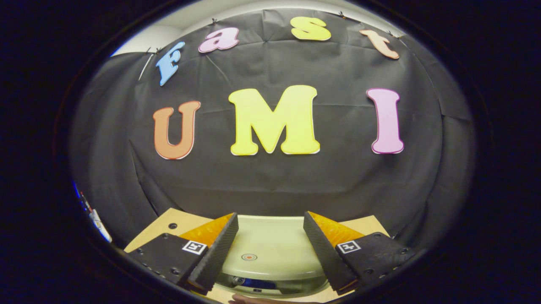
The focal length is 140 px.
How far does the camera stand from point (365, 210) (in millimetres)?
497

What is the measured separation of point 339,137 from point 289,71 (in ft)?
1.126

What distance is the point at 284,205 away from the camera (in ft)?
1.795

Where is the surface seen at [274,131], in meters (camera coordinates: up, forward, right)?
(0.104, 0.484, 0.009)

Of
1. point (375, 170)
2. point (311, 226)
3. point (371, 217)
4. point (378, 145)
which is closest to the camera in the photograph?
point (311, 226)

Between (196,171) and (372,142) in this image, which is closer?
(372,142)

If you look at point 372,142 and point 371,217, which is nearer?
point 372,142

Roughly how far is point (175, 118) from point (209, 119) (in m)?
0.206

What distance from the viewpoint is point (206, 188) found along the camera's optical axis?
55.4 centimetres

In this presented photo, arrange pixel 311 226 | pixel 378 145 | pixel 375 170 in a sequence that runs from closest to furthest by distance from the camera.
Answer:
pixel 311 226
pixel 378 145
pixel 375 170

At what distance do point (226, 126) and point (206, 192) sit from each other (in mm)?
358

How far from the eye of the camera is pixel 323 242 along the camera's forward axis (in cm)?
8.0

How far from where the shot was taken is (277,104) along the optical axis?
1.512 feet

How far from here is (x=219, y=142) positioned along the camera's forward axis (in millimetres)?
516

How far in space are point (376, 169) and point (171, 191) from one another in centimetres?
100.7

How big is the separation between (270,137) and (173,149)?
1.515 ft

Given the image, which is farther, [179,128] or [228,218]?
[179,128]

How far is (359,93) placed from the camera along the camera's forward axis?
1.238 feet

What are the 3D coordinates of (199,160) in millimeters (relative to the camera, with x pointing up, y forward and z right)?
(-19, 529, -315)

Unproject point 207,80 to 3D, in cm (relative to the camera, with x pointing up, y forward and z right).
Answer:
(38.6, 46.6, -29.1)

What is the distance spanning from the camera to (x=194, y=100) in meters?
0.487

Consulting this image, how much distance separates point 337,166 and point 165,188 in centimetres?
87.4

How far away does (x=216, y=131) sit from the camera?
50.8 centimetres
